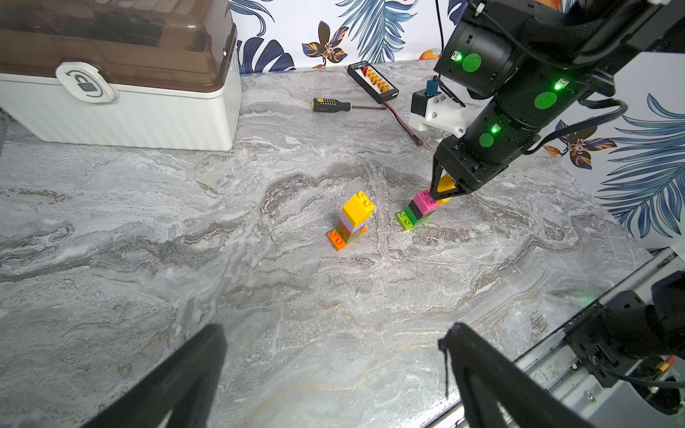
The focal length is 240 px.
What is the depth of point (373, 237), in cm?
42.2
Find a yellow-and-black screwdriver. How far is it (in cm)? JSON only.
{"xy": [322, 104], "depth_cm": 54.9}
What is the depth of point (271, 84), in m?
0.585
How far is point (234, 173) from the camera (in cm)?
44.0
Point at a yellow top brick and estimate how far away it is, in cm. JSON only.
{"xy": [358, 210], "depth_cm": 33.9}
